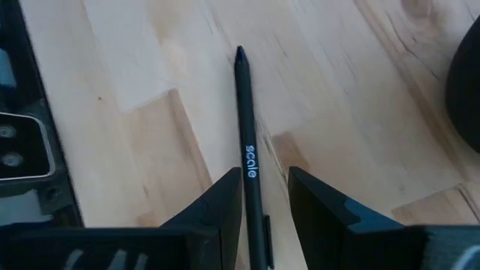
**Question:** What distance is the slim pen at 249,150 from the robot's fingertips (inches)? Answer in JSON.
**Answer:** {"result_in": 1.4}

